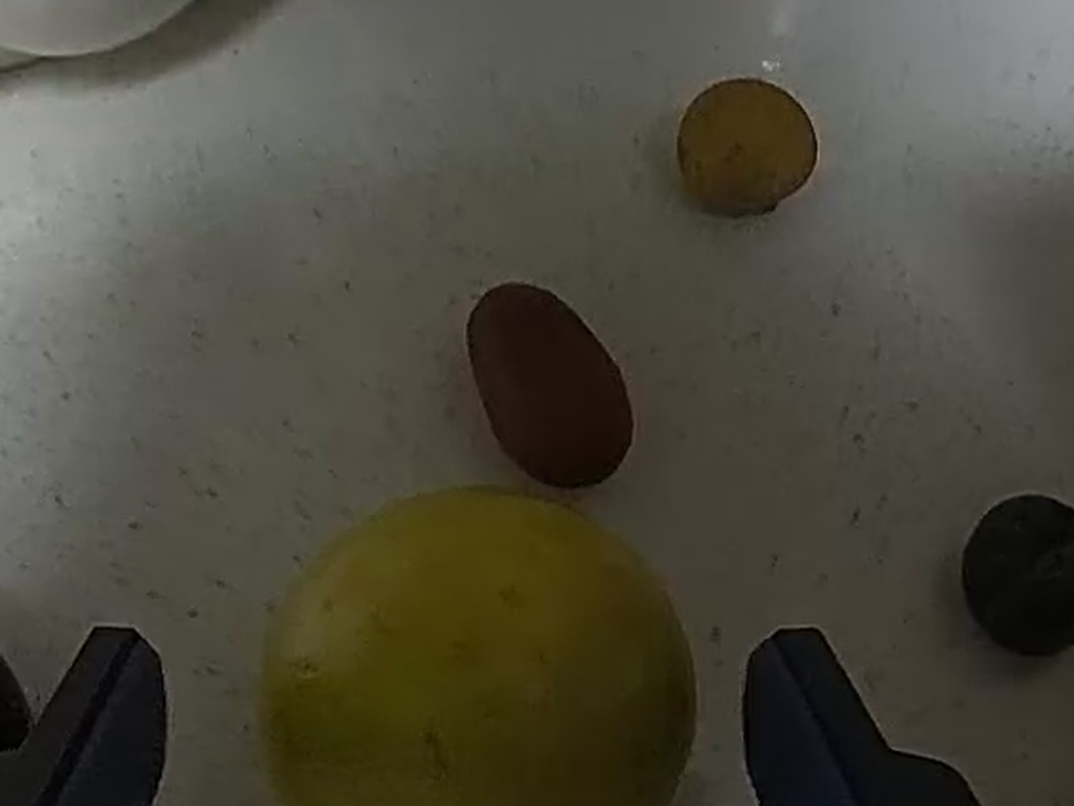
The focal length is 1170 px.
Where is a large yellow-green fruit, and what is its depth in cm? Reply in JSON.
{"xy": [481, 690], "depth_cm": 10.5}
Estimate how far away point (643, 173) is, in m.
0.197
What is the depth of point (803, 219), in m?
0.191
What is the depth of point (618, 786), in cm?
10.8
